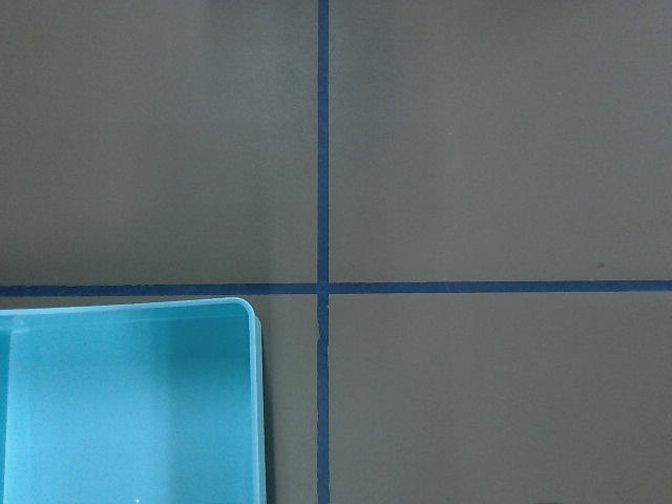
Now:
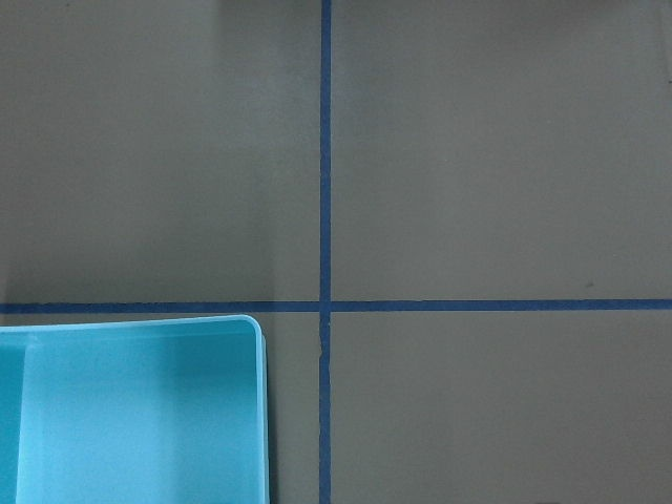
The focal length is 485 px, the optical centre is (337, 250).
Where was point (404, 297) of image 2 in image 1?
[406, 279]
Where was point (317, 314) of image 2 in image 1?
[315, 296]
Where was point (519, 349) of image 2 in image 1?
[525, 332]
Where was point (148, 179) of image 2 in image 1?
[136, 155]
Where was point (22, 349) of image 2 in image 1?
[7, 333]
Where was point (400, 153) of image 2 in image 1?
[402, 127]
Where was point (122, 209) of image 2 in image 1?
[109, 187]
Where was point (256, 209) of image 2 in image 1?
[250, 186]
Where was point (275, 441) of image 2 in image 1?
[272, 428]
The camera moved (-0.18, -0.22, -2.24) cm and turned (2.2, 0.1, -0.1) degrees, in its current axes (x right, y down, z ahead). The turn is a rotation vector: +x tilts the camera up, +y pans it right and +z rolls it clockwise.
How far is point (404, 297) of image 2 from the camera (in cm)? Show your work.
Same point in image 1: (406, 279)
Lens distortion: small
Without the rotation = (406, 279) rotated by (-2.2, -0.1, 0.1) degrees = (405, 298)
Parallax in x = 405 - 404 = 1 px, too small to triangulate
Depth: about 47.9 cm
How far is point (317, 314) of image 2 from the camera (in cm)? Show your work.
Same point in image 1: (315, 296)
Lens distortion: small
Without the rotation = (315, 296) rotated by (-2.2, -0.1, 0.1) degrees = (314, 315)
Parallax in x = 314 - 317 = -3 px, too small to triangulate
Depth: about 47.4 cm
